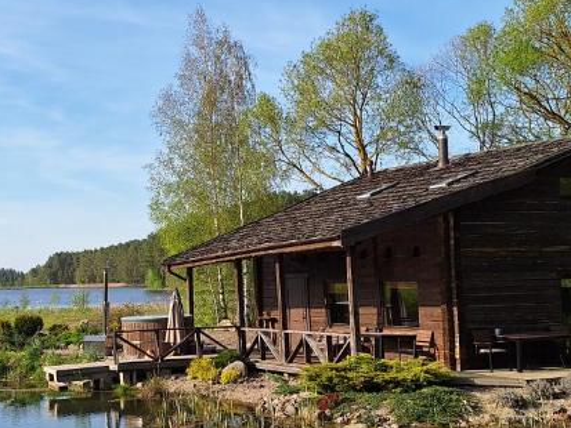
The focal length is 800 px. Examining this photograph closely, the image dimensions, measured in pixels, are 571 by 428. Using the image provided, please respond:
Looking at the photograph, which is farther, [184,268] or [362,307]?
[184,268]

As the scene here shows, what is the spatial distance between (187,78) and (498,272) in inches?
614

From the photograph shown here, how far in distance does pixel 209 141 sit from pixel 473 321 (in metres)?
14.3

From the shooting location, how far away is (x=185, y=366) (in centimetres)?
2221

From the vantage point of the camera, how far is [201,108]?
2964cm

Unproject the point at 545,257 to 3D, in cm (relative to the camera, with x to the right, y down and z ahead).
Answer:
(573, 98, 1904)

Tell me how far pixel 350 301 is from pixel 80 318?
80.6 ft

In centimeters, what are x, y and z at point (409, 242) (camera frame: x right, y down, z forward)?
(278, 65, 1911)

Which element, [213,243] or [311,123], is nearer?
[213,243]

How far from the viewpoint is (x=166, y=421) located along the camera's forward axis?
16692 mm

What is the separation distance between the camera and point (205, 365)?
20479 mm

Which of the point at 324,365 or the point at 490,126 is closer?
the point at 324,365

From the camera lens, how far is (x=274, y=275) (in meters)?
24.4

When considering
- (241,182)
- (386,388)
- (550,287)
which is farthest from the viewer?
(241,182)

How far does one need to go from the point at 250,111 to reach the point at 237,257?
10682mm

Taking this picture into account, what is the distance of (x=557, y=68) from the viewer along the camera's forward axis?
1082 inches

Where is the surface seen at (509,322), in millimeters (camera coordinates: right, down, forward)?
(4792, 2371, 18406)

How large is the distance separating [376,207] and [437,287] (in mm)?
2268

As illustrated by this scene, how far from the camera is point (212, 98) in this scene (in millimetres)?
29413

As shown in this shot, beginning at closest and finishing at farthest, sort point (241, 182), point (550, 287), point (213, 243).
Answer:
point (550, 287)
point (213, 243)
point (241, 182)

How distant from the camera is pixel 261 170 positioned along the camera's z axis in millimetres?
30795

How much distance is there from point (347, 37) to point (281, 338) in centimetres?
1472

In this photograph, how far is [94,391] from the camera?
20.9 metres
